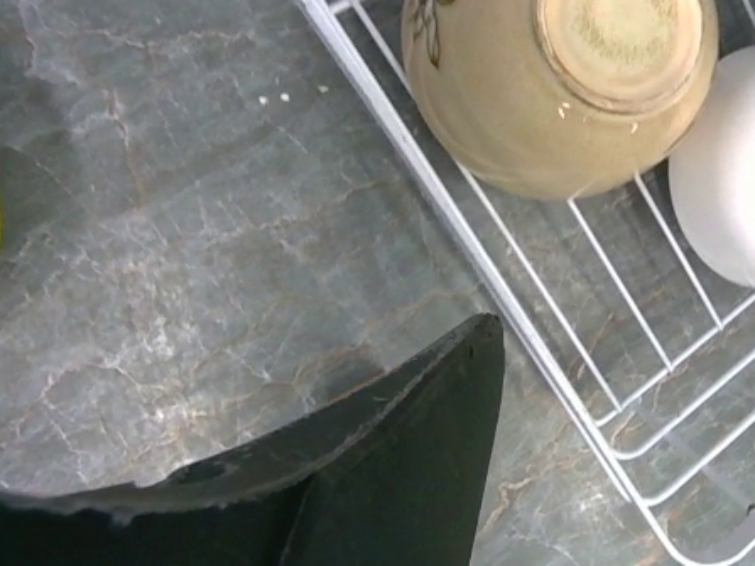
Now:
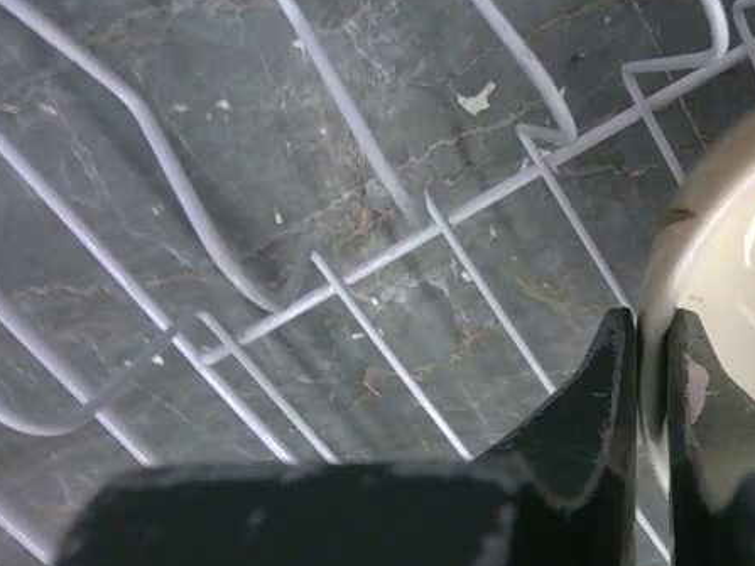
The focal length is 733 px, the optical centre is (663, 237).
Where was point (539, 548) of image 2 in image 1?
on the gripper
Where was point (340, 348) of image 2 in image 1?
hidden
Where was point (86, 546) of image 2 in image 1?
on the gripper
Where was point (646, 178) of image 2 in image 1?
out of view
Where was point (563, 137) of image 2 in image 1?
out of view
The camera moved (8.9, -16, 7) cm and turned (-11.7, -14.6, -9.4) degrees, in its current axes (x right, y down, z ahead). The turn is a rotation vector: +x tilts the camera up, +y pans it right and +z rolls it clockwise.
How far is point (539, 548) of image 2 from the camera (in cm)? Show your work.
Match in image 1: it moves with the camera, so can't triangulate
Depth ≈ 3.8 cm
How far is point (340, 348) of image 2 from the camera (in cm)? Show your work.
Match in image 1: hidden, so can't triangulate
Depth ≈ 21.6 cm
